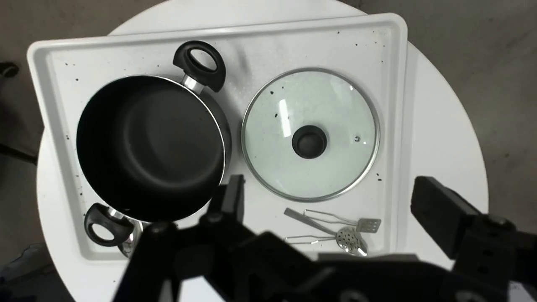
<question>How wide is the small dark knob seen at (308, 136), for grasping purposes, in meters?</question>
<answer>About 0.056 meters</answer>
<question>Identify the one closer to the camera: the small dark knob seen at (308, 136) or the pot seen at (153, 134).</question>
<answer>The small dark knob</answer>
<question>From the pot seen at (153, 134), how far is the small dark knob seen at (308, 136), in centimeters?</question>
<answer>About 29.9 centimeters</answer>
